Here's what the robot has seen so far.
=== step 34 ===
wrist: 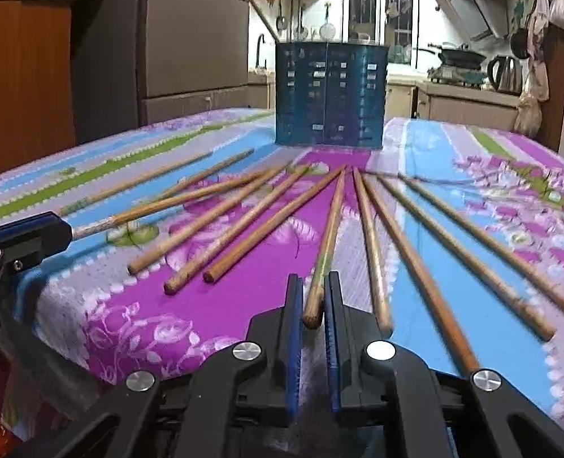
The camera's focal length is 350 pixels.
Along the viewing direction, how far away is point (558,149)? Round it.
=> 3 feet
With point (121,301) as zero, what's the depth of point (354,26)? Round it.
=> 10 feet
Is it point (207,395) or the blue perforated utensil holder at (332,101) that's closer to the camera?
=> point (207,395)
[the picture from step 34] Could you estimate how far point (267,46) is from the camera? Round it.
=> 9 feet
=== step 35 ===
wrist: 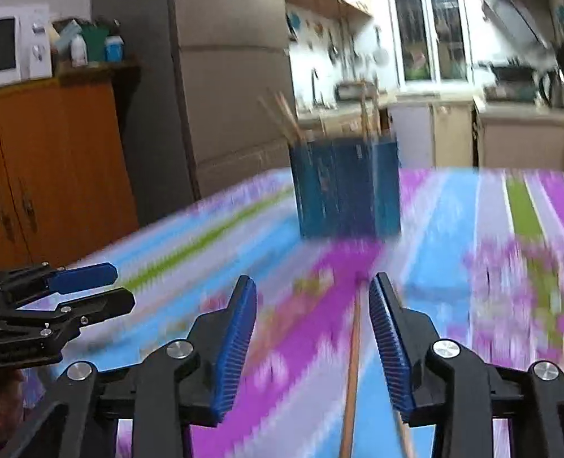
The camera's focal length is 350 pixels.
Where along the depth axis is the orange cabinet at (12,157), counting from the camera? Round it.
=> 2 feet
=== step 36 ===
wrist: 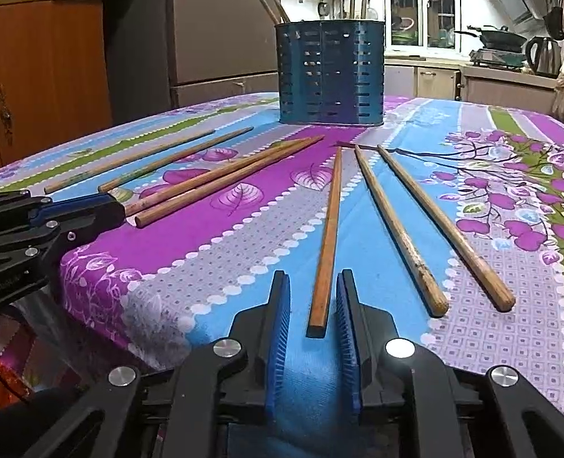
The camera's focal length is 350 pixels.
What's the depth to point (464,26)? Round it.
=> 9 feet
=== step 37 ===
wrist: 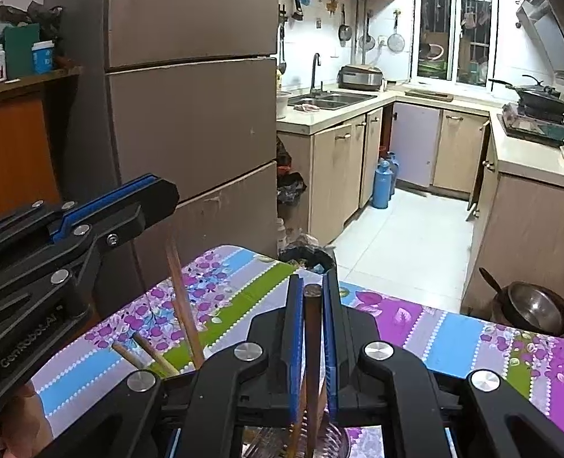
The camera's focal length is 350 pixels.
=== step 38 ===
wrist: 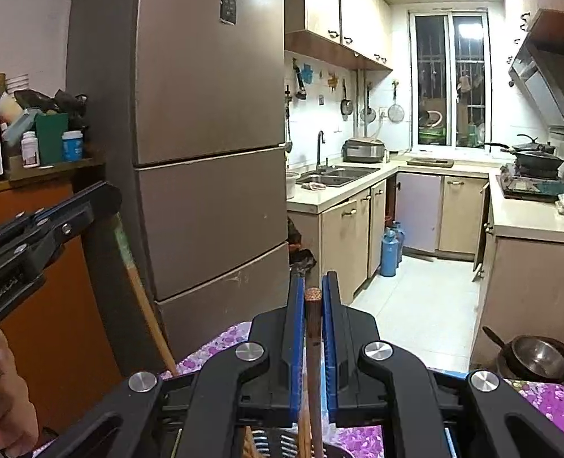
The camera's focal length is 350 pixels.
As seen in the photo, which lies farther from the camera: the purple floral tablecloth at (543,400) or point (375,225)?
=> point (375,225)
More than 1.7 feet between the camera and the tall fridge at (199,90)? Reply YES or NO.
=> YES
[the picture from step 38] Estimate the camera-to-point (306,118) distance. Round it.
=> 8 feet
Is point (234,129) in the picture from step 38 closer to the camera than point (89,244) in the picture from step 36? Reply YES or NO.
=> NO
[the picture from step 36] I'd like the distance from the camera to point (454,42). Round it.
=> 9 feet
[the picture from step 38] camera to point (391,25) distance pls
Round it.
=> 9 feet
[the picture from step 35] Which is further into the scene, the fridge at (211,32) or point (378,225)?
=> the fridge at (211,32)
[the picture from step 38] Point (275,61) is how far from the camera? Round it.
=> 3 feet
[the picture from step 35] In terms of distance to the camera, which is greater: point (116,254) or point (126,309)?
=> point (116,254)
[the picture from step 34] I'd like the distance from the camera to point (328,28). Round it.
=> 10 feet
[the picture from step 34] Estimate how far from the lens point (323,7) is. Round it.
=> 10 feet
